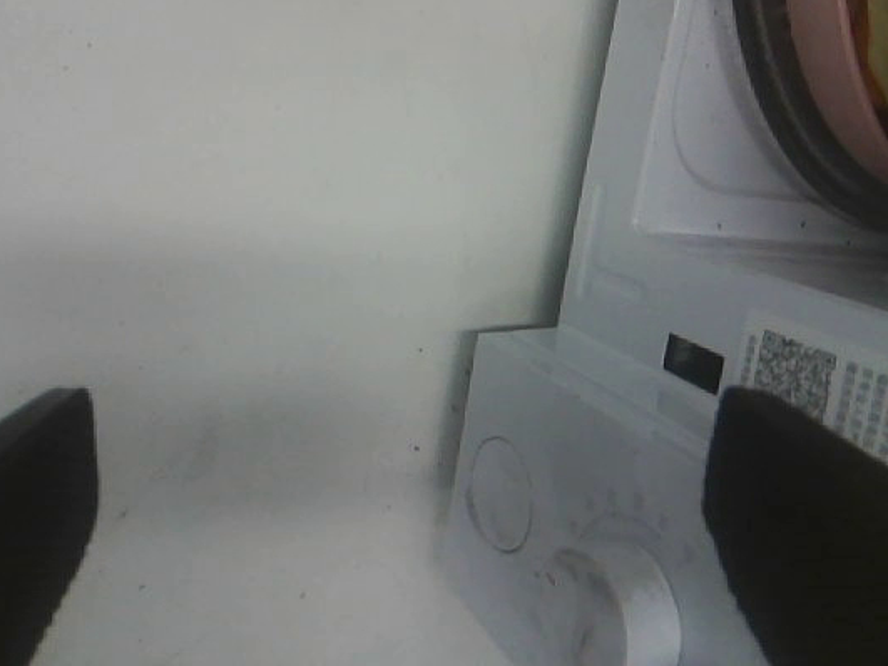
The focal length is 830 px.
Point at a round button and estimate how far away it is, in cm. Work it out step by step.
Position in the image: (500, 491)
Opposite edges: (499, 439), (499, 549)
Apparent size = 549 - 439 = 110 px
Real size ≈ 3.6 cm
Distance = focal length * real size / apparent size = 830 * 3.6 / 110 = 27.2 cm
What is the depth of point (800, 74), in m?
0.28
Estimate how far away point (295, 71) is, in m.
0.27
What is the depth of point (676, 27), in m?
0.27
